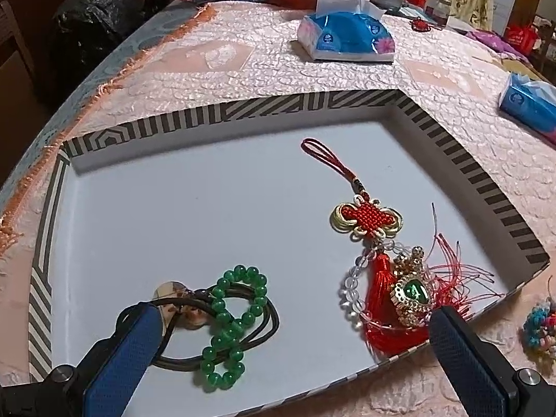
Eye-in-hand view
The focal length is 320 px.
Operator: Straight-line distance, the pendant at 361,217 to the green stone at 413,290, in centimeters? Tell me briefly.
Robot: The distance separating the pendant at 361,217 and the green stone at 413,290 is roughly 6.8cm.
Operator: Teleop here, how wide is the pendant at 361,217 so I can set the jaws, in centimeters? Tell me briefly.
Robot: Width-wise, the pendant at 361,217 comes in at 4.5cm.
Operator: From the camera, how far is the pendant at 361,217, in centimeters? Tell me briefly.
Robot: The z-distance from the camera to the pendant at 361,217 is 22.5cm.
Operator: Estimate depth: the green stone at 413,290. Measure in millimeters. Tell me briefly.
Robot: The estimated depth of the green stone at 413,290 from the camera is 177mm.
